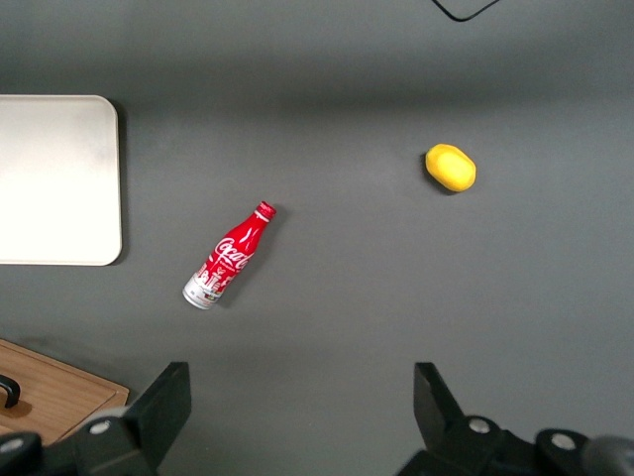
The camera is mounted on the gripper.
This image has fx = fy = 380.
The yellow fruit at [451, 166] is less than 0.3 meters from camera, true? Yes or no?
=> no
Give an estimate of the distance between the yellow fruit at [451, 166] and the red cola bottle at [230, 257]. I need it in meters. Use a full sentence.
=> The real-world distance between the yellow fruit at [451, 166] and the red cola bottle at [230, 257] is approximately 0.345 meters.
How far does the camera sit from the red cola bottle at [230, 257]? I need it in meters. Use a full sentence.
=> From the viewpoint of this photo, the red cola bottle at [230, 257] is 0.557 meters away.
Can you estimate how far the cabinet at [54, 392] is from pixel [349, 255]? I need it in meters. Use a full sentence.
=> The distance from pixel [349, 255] to the cabinet at [54, 392] is 0.489 meters.
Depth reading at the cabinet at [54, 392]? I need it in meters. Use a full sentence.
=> The cabinet at [54, 392] is at a depth of 0.566 meters.
